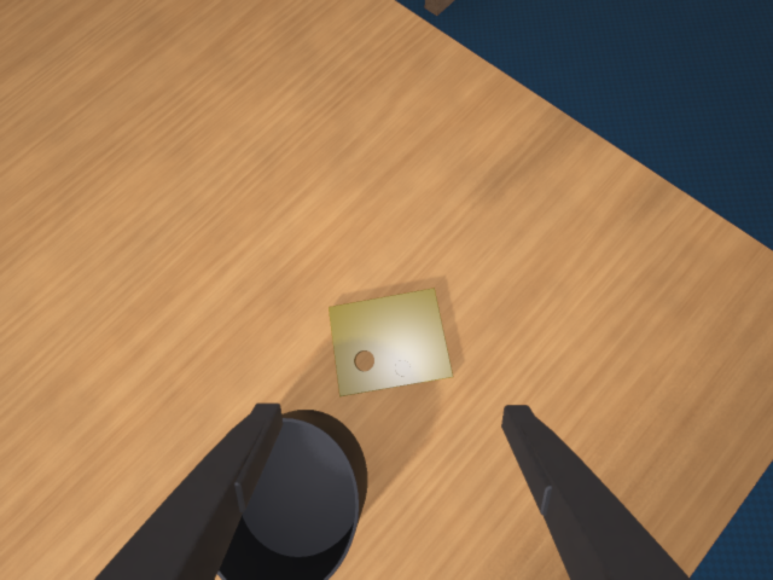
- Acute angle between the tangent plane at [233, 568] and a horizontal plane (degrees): 90°
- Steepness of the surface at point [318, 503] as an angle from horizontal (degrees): 0°
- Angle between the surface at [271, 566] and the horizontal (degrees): 90°
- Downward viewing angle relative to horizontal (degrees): 76°
